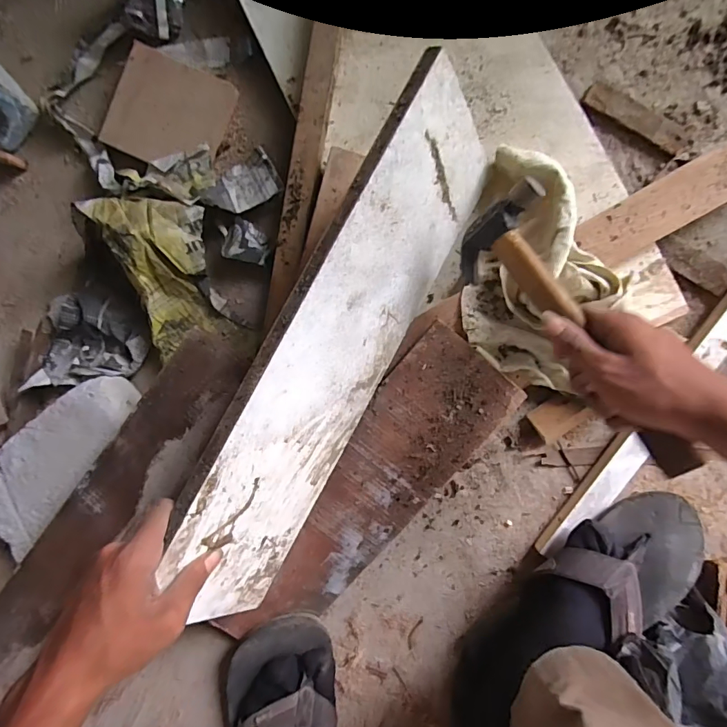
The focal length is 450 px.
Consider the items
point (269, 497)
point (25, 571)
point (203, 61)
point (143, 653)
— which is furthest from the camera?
point (203, 61)

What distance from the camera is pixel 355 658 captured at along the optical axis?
1.674 feet

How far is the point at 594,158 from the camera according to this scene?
17.97 inches

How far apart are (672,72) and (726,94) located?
0.188 feet

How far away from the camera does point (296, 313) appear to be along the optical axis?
1.091ft

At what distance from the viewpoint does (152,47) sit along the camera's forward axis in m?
0.501

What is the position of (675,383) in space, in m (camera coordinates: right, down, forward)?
(0.199, 0.013, 0.287)

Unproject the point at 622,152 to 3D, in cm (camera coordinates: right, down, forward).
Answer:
(26.8, -21.8, 46.6)

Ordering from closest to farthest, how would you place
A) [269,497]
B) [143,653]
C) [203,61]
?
[143,653]
[269,497]
[203,61]

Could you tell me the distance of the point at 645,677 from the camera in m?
0.378

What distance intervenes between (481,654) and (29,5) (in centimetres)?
90.1

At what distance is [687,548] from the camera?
0.441m

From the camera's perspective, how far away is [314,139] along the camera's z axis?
45.9cm

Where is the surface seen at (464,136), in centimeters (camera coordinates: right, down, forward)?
(8.9, -20.1, 39.9)

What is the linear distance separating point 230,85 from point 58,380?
0.375 meters

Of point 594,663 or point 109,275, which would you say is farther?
point 109,275

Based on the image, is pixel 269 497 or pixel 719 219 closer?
pixel 269 497

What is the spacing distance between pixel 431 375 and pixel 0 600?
49.0cm

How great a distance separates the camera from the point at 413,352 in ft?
1.460

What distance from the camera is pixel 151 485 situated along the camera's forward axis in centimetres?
43.7

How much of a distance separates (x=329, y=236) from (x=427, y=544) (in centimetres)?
35.1

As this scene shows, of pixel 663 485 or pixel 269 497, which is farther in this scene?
pixel 663 485

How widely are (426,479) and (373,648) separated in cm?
21.2
